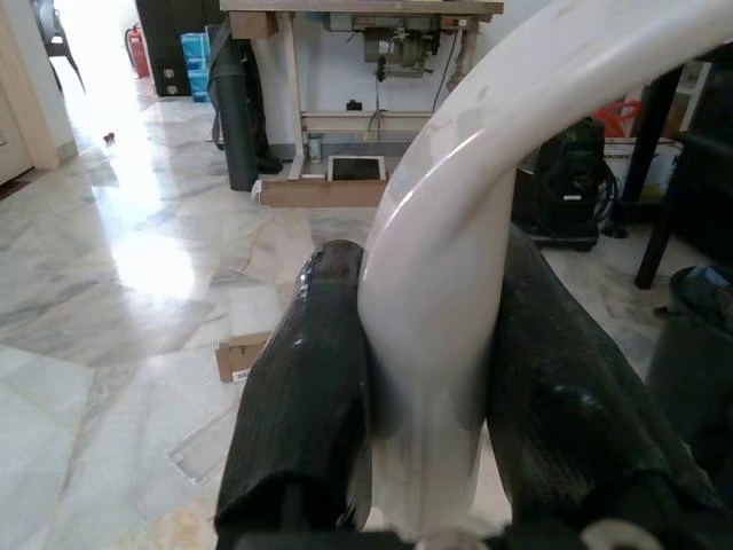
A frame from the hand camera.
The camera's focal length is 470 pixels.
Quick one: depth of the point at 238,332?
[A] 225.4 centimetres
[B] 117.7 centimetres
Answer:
[B]
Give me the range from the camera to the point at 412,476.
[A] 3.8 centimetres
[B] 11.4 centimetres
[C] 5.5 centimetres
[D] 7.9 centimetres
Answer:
[D]
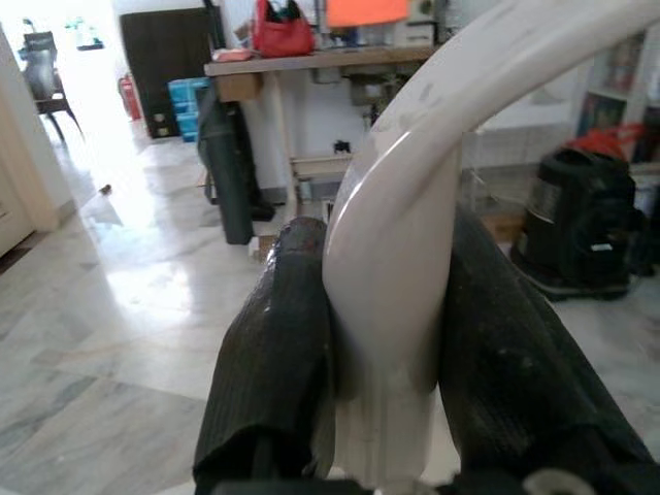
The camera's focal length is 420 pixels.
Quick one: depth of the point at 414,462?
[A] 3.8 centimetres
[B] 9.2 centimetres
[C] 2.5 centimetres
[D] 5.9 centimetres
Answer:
[B]
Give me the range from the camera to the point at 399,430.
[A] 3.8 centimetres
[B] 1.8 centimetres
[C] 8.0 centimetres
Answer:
[C]
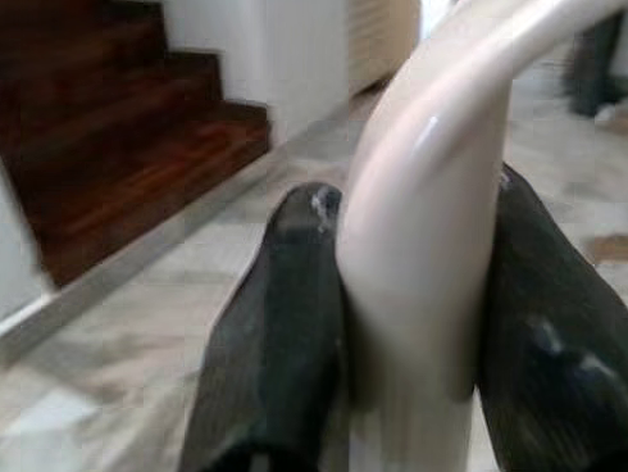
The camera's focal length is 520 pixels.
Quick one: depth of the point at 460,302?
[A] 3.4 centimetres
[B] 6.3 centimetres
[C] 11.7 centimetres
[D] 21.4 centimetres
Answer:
[B]
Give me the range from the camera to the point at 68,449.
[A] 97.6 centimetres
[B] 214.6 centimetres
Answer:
[A]
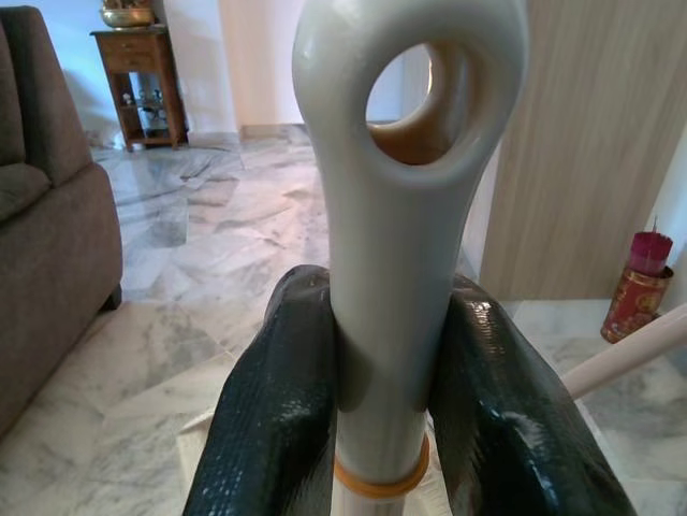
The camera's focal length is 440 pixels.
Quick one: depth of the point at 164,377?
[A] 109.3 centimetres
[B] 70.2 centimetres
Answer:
[A]
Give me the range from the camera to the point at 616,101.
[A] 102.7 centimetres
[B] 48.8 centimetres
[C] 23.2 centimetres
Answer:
[A]
